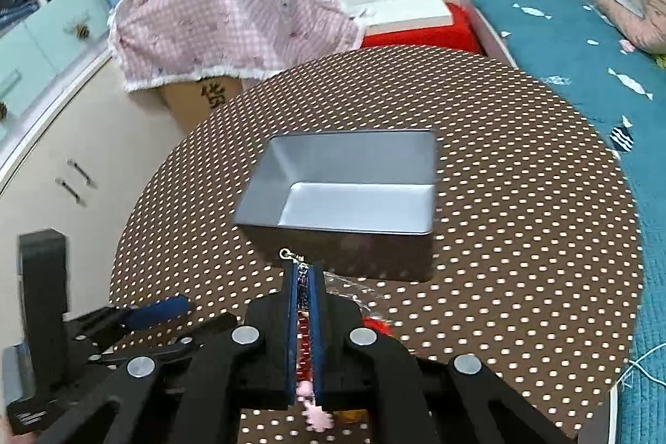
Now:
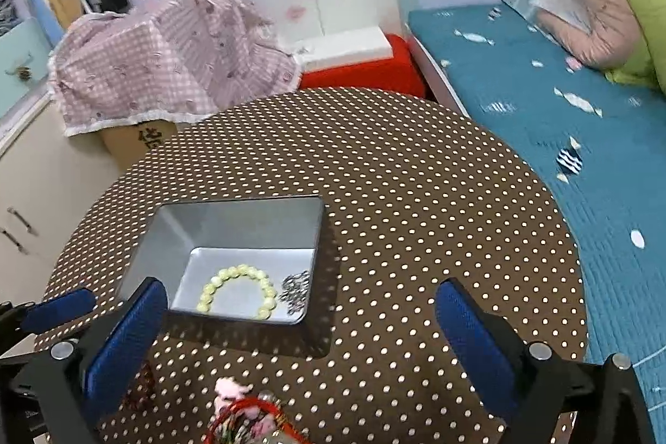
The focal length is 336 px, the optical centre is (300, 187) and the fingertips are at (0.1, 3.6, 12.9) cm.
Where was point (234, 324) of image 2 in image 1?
[352, 242]
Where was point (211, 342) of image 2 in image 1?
[318, 269]
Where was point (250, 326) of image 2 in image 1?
[366, 244]
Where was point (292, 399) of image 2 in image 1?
[399, 321]
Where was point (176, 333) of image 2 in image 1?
[283, 260]
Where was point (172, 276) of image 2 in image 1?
[275, 209]
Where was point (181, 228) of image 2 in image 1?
[287, 161]
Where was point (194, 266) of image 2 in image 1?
[295, 199]
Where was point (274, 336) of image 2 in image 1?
[382, 260]
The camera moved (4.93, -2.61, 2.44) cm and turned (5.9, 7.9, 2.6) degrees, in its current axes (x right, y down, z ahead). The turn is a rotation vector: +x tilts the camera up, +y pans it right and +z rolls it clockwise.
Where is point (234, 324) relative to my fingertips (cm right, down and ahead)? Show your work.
Same point in image 1: (352, 242)
Lens distortion: too large to triangulate
Depth ≈ 18.3 cm
Right of the camera ≈ -3.9 cm
Down from the camera ≈ 8.0 cm
Offset = (right, down, depth) - fingertips = (-3.9, 8.0, 18.3) - (0.1, 3.6, 12.9) = (-4.0, 4.4, 5.4) cm
If I closed now, would that point be between the fingertips? no
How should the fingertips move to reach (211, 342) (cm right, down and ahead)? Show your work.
Same point in image 1: (318, 269)
Lens distortion: too large to triangulate
Depth ≈ 23.3 cm
Right of the camera ≈ -6.9 cm
Down from the camera ≈ 11.9 cm
Offset = (right, down, depth) - fingertips = (-6.9, 11.9, 23.3) - (0.1, 3.6, 12.9) = (-7.0, 8.3, 10.4) cm
If I closed now, would that point be between the fingertips? no
